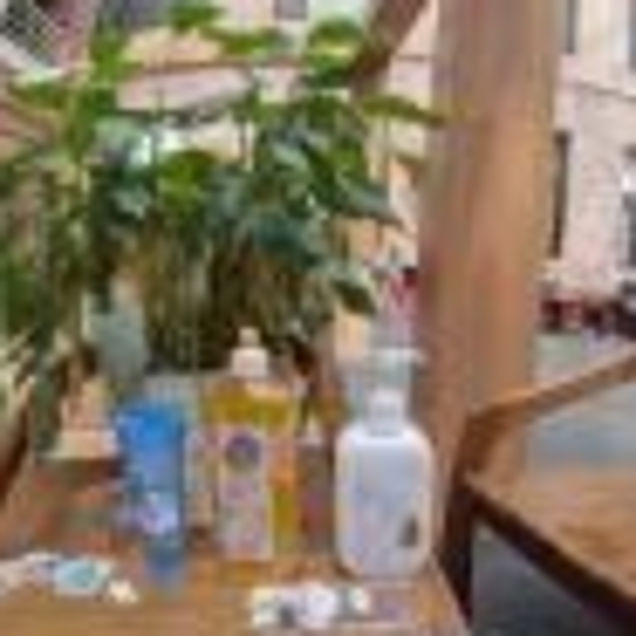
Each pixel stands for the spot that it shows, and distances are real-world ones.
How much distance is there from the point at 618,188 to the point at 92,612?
304.44 inches

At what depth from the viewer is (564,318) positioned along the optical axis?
6596 mm

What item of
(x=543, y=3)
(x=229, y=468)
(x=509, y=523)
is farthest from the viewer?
(x=543, y=3)

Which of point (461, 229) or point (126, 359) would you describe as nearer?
point (126, 359)

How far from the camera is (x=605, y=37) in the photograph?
654.0 cm

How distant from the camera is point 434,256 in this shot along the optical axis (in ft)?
5.428

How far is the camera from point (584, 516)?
966 mm

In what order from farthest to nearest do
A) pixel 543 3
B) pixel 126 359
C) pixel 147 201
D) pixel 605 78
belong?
pixel 605 78
pixel 543 3
pixel 147 201
pixel 126 359

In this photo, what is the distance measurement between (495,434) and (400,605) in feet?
2.617

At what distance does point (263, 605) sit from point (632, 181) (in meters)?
7.858

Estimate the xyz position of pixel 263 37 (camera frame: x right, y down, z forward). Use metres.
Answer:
(-0.115, -0.460, 0.887)

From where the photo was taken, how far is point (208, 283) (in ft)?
3.182

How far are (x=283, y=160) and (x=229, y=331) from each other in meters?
0.340

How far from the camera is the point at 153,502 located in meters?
0.500

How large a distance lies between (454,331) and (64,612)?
1.312 m

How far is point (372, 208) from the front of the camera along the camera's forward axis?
854mm

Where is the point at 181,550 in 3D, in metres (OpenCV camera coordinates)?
(-0.132, 0.200, 0.509)

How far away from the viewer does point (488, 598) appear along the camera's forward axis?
1416 millimetres

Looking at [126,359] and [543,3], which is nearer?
[126,359]

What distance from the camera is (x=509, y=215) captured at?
61.49 inches

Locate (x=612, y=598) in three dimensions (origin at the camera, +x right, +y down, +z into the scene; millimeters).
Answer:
(417, 394, 715)

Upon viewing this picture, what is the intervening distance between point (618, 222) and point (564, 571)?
7106mm

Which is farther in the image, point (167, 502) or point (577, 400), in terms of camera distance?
point (577, 400)
